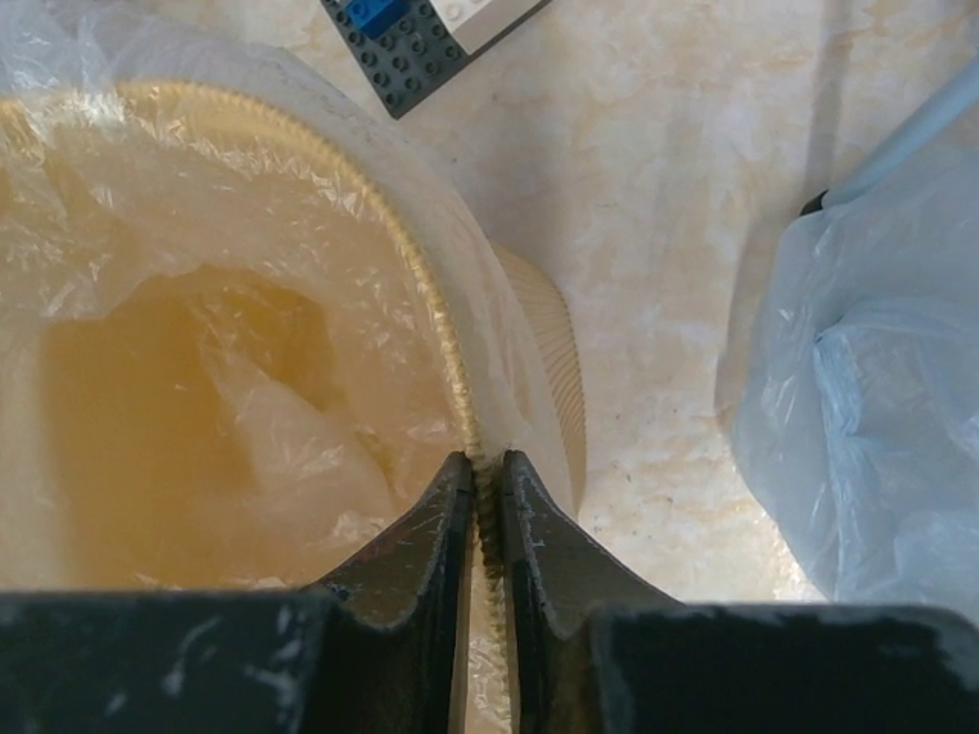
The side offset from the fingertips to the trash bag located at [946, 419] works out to 187 millimeters right.
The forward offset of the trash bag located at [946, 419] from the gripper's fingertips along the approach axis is 80 millimeters.
